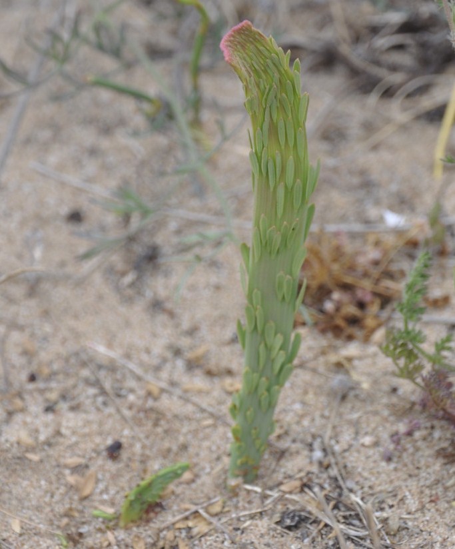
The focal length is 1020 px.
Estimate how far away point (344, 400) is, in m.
0.477
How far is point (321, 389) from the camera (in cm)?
48.7
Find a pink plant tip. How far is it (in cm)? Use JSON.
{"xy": [230, 36], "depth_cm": 34.2}
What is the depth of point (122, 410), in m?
0.485
